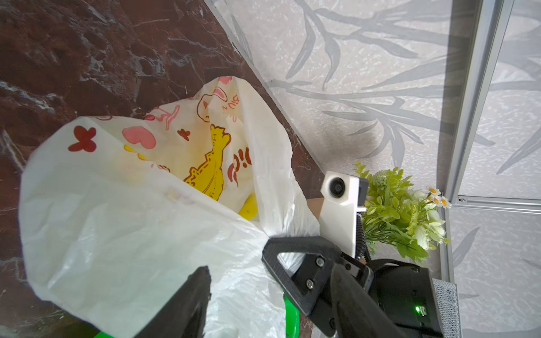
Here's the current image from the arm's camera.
Tell me the sideways distance I'd have to cover to line up with the bag at pixel (281,231). Give it in cm.
Answer:
right: 1.0 centimetres
What's the distance to the bag at pixel (281,231) from the camera position?
(A) 16.4 centimetres (B) 9.2 centimetres (C) 29.3 centimetres (D) 52.2 centimetres
Answer:
A
